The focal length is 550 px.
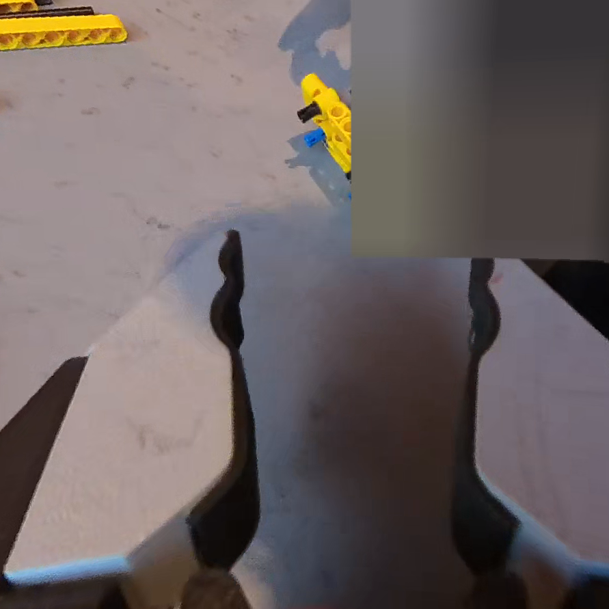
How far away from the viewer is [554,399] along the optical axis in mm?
80

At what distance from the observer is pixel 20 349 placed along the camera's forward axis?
16.7cm

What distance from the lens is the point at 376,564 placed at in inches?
6.18

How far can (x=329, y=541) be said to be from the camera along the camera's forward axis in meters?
0.16

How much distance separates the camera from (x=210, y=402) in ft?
0.28

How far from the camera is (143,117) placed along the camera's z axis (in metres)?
0.22

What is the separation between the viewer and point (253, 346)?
18.2 centimetres

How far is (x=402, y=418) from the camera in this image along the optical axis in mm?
180

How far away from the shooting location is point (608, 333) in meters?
0.26
